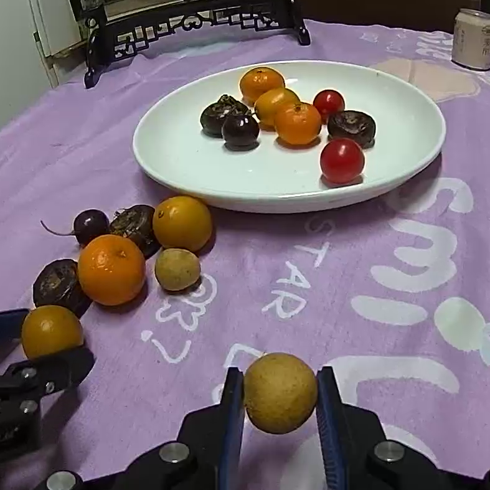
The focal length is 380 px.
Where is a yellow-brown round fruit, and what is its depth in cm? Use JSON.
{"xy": [279, 393], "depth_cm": 10.5}
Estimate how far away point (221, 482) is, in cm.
6.9
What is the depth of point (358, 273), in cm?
21.5
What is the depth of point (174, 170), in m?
0.28
